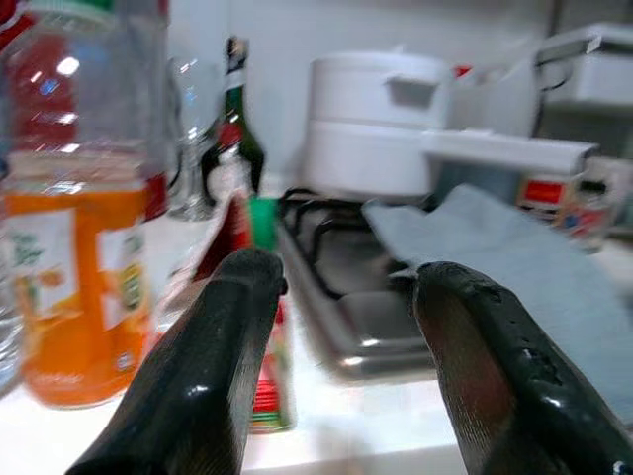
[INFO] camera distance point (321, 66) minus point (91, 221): 31.9 cm
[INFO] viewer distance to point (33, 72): 15.1 cm
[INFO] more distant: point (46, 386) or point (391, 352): Point (391, 352)
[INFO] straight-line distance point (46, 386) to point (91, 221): 7.9 cm
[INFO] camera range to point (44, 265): 16.1 cm
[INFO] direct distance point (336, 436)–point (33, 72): 19.4 cm
